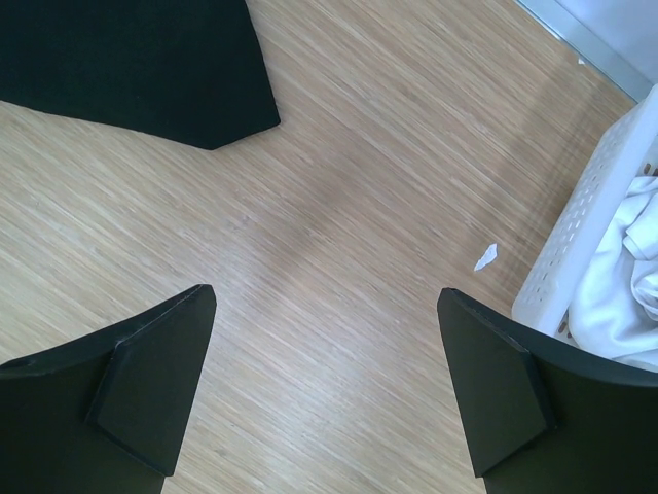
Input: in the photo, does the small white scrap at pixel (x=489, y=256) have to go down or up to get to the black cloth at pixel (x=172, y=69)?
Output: Up.
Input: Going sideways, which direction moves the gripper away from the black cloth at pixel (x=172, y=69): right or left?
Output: Right.
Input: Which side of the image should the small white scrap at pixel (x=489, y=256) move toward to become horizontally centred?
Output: Left.
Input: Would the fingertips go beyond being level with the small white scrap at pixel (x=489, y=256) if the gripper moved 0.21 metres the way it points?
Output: Yes.
